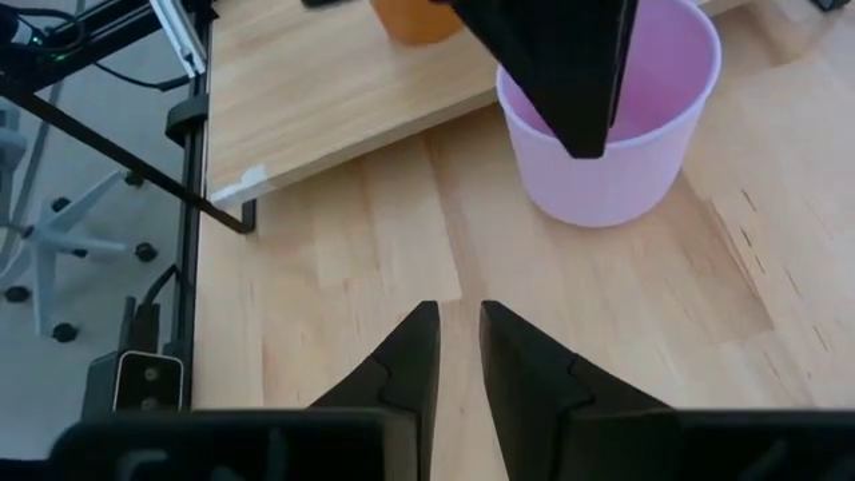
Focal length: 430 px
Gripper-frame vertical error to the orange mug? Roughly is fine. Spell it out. nine centimetres up
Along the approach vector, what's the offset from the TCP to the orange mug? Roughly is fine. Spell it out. twenty centimetres
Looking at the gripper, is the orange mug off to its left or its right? left
